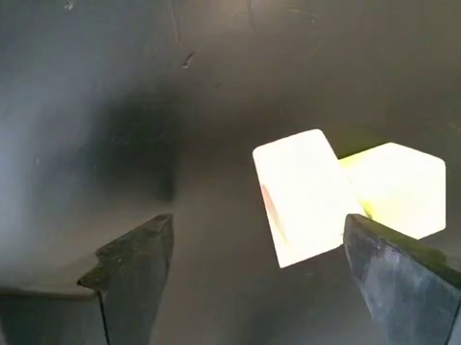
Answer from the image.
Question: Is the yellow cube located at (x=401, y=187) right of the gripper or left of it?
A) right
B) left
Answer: A

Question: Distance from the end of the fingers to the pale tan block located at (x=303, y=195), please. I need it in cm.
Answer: 1.9cm

